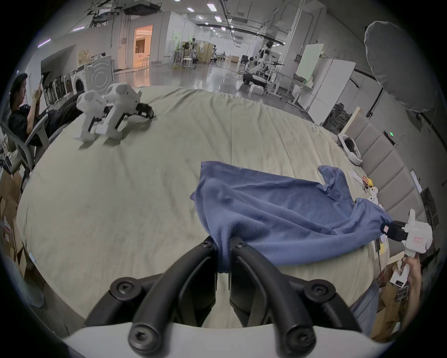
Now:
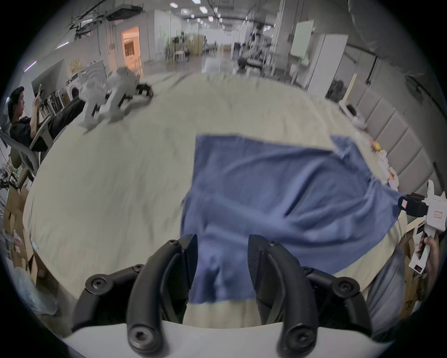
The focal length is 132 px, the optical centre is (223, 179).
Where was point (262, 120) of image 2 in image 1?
[260, 164]
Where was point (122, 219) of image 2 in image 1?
[122, 260]
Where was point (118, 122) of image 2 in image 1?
[115, 146]
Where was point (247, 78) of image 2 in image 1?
[251, 104]
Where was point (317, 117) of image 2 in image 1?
[315, 156]
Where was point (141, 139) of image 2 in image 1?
[138, 175]
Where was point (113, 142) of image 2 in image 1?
[109, 170]
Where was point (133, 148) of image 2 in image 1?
[130, 185]
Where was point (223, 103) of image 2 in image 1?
[223, 139]
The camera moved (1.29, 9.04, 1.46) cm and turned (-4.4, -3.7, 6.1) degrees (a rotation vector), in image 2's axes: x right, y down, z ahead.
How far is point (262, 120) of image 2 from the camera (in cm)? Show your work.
In image 1: (260, 164)
Lens distortion: too large to triangulate
Depth by eye ≈ 36.6 cm
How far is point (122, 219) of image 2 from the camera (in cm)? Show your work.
In image 1: (122, 260)
Lens distortion: too large to triangulate
Depth by eye ≈ 18.3 cm
